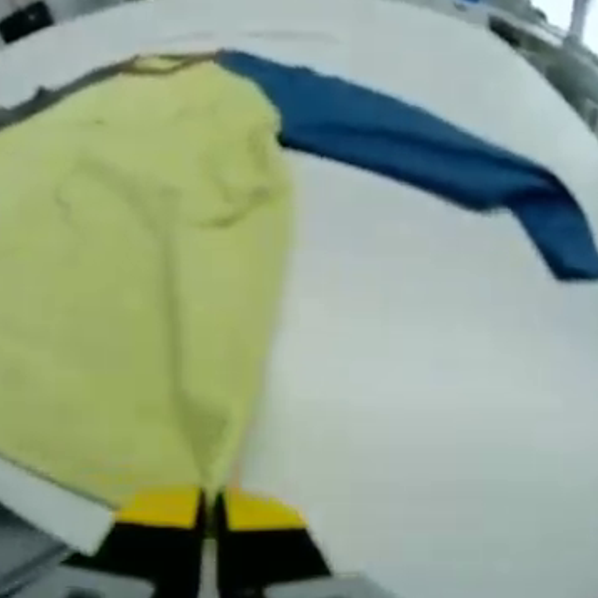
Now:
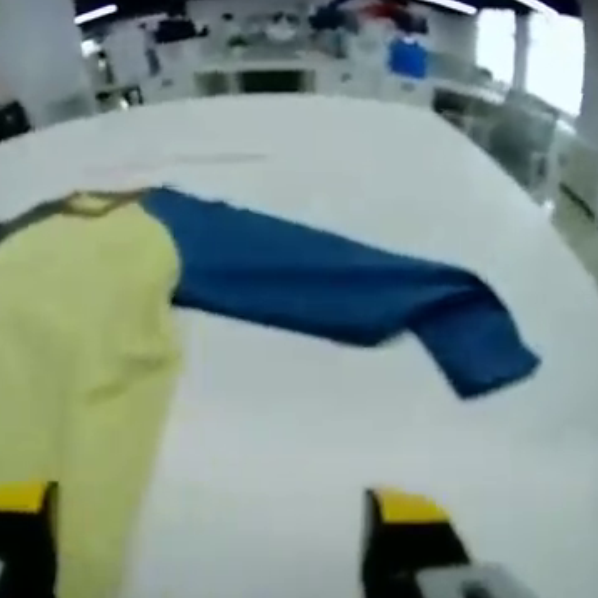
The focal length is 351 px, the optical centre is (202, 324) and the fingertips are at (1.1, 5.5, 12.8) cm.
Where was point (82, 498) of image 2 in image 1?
[204, 328]
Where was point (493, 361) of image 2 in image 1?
[579, 255]
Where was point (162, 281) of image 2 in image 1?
[263, 124]
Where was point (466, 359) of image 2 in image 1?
[558, 245]
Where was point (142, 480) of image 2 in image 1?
[274, 310]
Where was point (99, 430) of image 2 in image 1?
[215, 260]
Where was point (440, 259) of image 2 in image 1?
[524, 154]
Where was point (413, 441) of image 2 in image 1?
[523, 306]
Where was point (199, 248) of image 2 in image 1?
[294, 101]
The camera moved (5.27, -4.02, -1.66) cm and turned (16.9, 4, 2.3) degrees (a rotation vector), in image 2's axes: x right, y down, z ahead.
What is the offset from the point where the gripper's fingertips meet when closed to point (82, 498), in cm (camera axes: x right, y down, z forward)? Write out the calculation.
Same point in image 1: (204, 328)
Lens distortion: too large to triangulate
Depth by eye ≈ 15.8 cm
Right of the camera ≈ -6.2 cm
Down from the camera ≈ 9.0 cm
Offset = (right, down, depth) - fingertips = (-6.2, 9.0, 15.8) - (1.1, 5.5, 12.8) = (-7.3, 3.5, 3.0) cm
Would the fingertips close on that exact spot? no
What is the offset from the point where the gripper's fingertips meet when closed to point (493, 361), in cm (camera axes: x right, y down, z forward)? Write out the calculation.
Same point in image 1: (579, 255)
Lens distortion: too large to triangulate
Depth by eye ≈ 17.7 cm
Right of the camera ≈ 19.8 cm
Down from the camera ≈ 2.5 cm
Offset = (right, down, depth) - fingertips = (19.8, 2.5, 17.7) - (1.1, 5.5, 12.8) = (18.7, -3.0, 4.9) cm
Would the fingertips close on that exact spot? no
